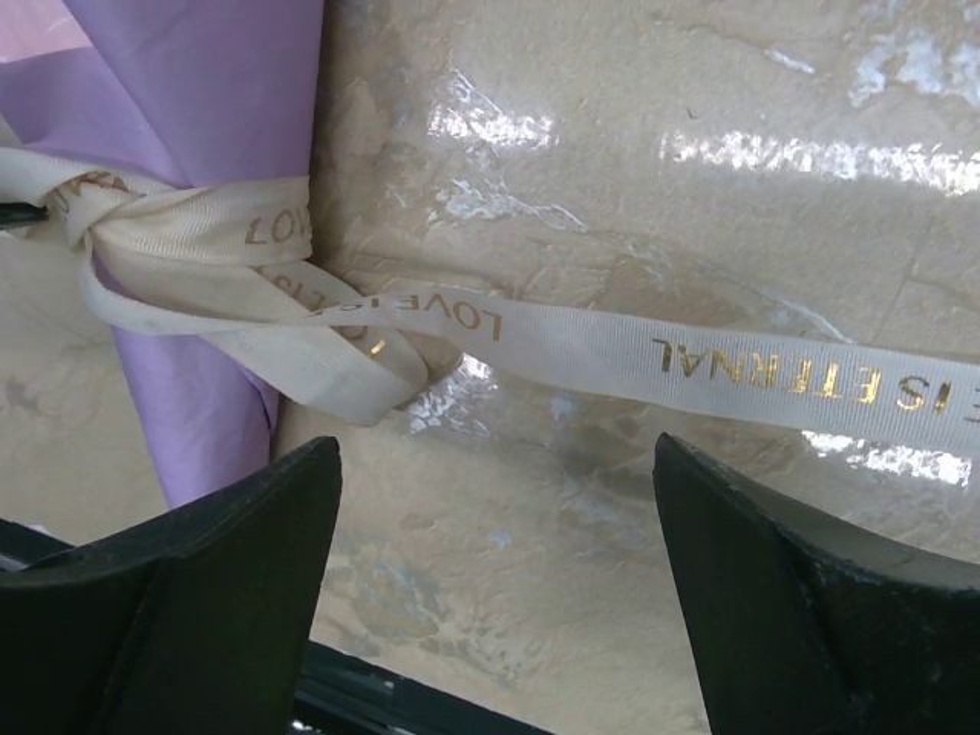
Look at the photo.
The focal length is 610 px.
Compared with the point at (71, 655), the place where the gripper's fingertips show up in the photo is higher.
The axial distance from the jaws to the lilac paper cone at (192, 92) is 66 millimeters.
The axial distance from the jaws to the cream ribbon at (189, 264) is 47 millimeters.
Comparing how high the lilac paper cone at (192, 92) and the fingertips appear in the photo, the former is higher.
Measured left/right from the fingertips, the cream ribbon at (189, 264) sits 85 millimeters to the left.
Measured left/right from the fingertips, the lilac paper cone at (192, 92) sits 75 millimeters to the left.
